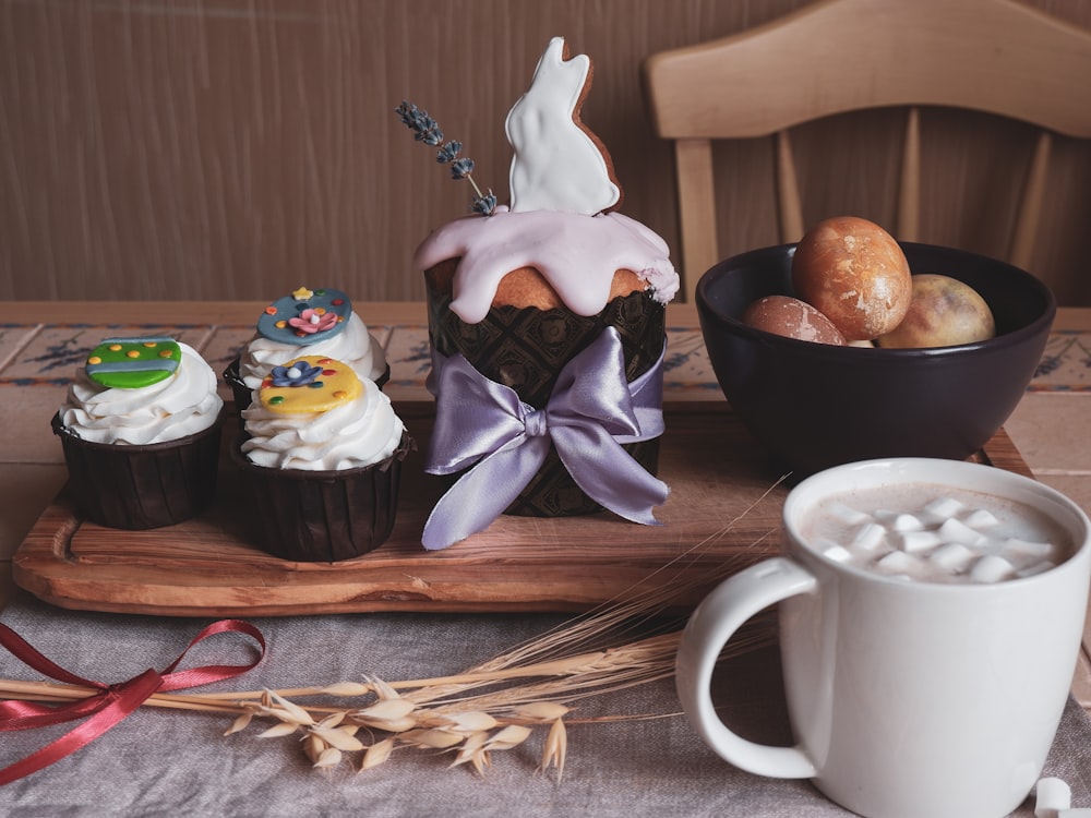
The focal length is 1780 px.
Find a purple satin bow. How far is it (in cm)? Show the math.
Position in the image: (530, 434)
Endpoints: (426, 465), (661, 412)
Apparent size = √((661 - 426)² + (465 - 412)²) = 241 px
Physical size ≈ 9.8 cm
Distance = focal length × physical size / apparent size = 1780 × 9.8 / 241 = 72.4 cm
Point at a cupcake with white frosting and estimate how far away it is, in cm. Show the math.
Position in the image: (320, 460)
Endpoints: (318, 356), (324, 561)
Apparent size = √((324 - 318)² + (561 - 356)²) = 205 px
Physical size ≈ 8.0 cm
Distance = focal length × physical size / apparent size = 1780 × 8.0 / 205 = 69.5 cm
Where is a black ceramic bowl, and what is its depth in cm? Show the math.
Position in the image: (873, 381)
Endpoints: (712, 368), (1036, 364)
Apparent size = √((1036 - 712)² + (368 - 364)²) = 324 px
Physical size ≈ 13.1 cm
Distance = focal length × physical size / apparent size = 1780 × 13.1 / 324 = 72.0 cm
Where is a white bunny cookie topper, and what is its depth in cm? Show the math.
Position in the image: (558, 142)
Endpoints: (549, 44), (564, 209)
Apparent size = √((564 - 549)² + (209 - 44)²) = 166 px
Physical size ≈ 6.8 cm
Distance = focal length × physical size / apparent size = 1780 × 6.8 / 166 = 72.9 cm
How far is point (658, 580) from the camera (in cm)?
70.3
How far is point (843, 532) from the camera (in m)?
0.606
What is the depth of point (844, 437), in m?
0.725
